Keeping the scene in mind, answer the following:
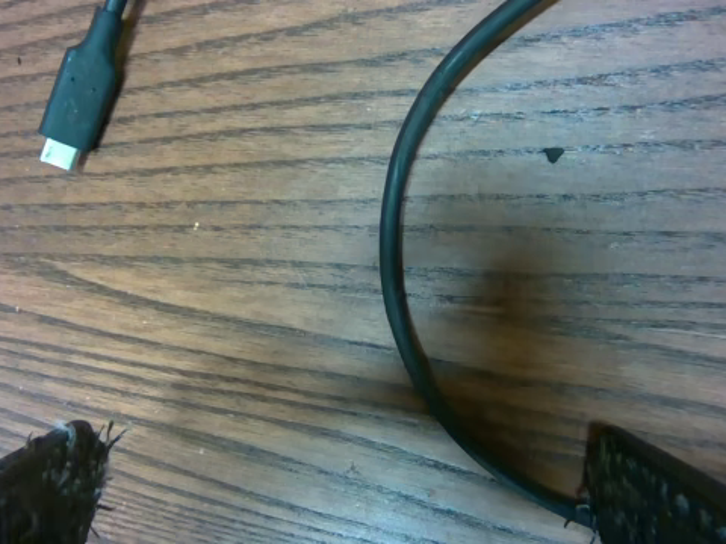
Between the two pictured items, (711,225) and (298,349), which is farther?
(298,349)

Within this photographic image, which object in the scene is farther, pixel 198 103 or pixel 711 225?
pixel 198 103

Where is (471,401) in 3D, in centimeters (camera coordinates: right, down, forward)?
(2.3, 2.8, 10.5)

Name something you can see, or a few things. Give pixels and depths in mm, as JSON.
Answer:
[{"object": "curve", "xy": [395, 257], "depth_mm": 108}]

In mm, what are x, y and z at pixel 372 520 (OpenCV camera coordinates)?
(2, 57, 112)

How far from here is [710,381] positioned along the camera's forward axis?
0.094 meters

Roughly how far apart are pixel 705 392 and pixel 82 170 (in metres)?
0.153

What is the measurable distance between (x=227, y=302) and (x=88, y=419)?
5.4cm

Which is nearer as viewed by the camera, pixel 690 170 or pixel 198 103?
pixel 690 170

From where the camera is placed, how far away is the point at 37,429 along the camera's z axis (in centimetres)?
13.5

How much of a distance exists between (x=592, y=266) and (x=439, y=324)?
1.29 inches

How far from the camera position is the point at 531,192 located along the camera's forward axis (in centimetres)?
10.1

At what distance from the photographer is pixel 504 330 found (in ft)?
0.339

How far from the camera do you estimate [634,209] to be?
97 mm

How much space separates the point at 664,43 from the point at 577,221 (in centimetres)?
3.7

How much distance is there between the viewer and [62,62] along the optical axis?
118 millimetres

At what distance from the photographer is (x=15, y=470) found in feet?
0.229

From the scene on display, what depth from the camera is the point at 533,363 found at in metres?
0.102
